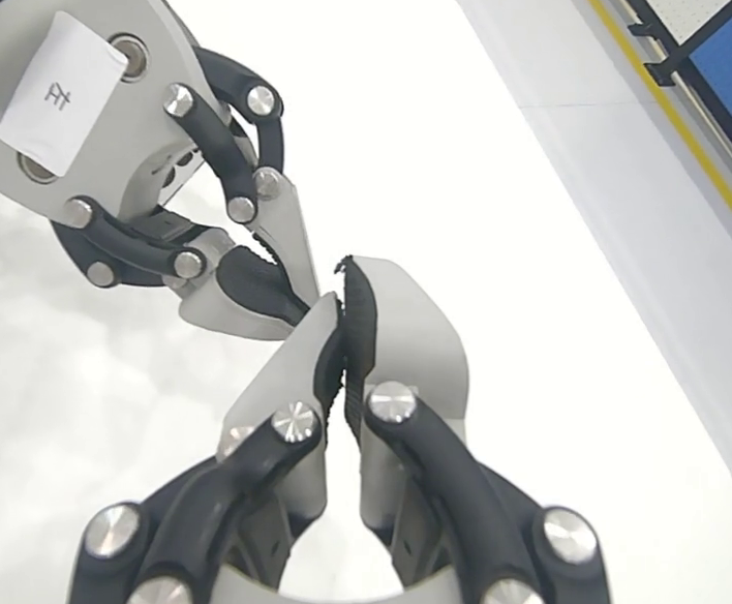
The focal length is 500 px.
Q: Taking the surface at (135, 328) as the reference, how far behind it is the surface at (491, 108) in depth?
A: ~23.7 cm.
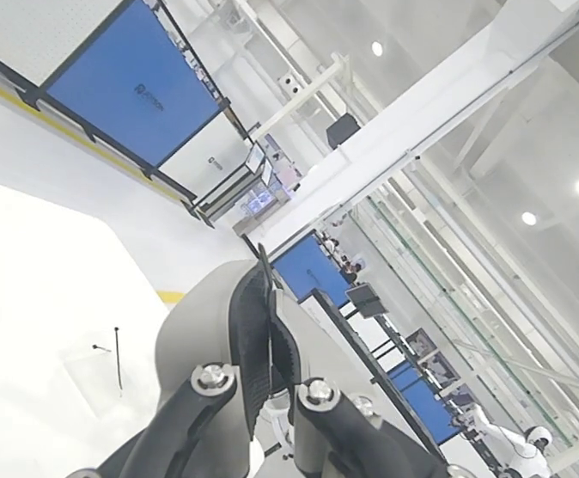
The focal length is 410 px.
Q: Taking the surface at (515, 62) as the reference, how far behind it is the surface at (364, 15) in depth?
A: ~177.2 cm.
